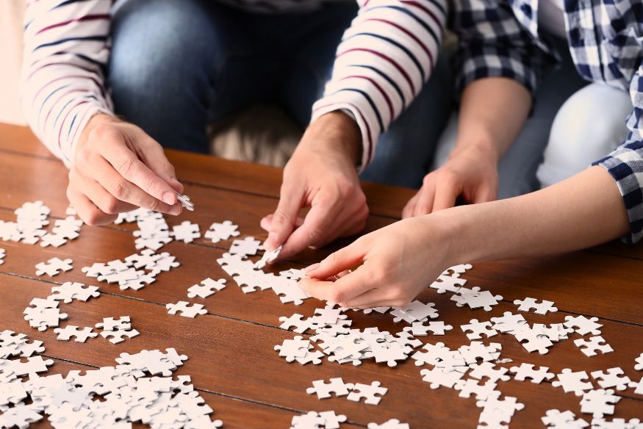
In real life, the scattered puzzle piece at (572, 381) is about 4 cm long.
The real-world width of the shirt cuff at (356, 117) is close to 9 cm.
